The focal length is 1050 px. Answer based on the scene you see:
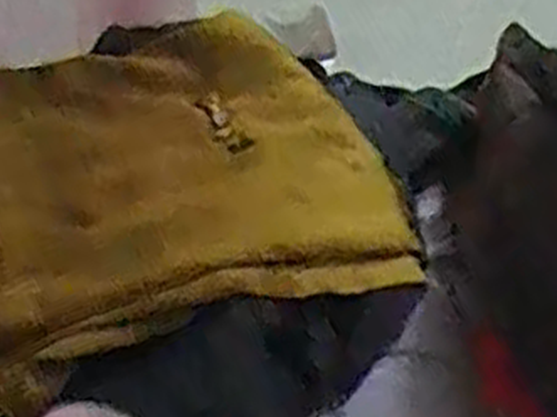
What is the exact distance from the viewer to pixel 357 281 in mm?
540

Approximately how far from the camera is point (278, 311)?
1.713ft

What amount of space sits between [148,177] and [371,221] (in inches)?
5.85

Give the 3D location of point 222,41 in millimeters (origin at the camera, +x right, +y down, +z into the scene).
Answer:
(-38, -114, 712)

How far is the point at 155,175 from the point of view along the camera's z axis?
64.2 centimetres

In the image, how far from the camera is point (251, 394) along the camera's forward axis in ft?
1.805

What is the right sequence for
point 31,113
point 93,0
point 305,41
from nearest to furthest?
point 31,113, point 305,41, point 93,0

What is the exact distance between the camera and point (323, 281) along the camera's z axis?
53.5 cm

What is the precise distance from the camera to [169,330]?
516 mm

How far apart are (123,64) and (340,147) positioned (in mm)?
168

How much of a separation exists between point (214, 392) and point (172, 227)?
9.1 centimetres

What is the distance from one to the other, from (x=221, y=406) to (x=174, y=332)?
0.178 feet

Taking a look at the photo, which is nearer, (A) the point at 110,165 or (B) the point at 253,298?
(B) the point at 253,298

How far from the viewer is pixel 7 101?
0.649 m

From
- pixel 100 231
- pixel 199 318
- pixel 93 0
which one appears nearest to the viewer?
pixel 199 318

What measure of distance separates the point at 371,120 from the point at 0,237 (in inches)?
10.36

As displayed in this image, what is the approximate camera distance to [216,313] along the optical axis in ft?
1.694

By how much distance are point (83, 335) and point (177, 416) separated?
0.211ft

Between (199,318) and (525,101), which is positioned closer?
(199,318)

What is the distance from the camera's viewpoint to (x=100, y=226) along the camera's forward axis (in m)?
0.587

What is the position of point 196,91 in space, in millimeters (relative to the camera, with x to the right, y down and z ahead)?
(-58, -82, 728)

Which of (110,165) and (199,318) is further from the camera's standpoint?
(110,165)

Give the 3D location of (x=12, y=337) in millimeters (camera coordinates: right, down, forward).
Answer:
(-141, 68, 550)
